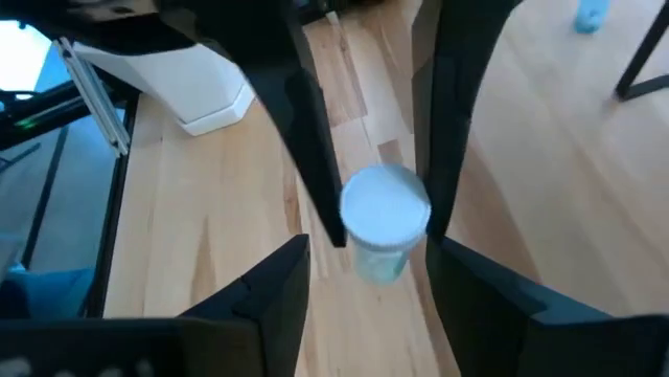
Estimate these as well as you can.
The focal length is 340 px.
Estimate the camera's range to point (372, 69). No need to be exact.
Answer:
38 cm
What's the depth to point (264, 192)? No need to be exact.
Answer:
35 cm
How far away from the viewer does point (397, 85) sit? No need to be exact.
Answer:
36 cm
How far is point (367, 64) from me, looking through this camera? No need to be exact.
Answer:
38 cm
How much more distant from the viewpoint is point (7, 304) than point (400, 140)? No need to be exact.
Answer:
28 cm
What depth would a depth sensor at the camera report for point (284, 334)? No need to be exact.
Answer:
7 cm
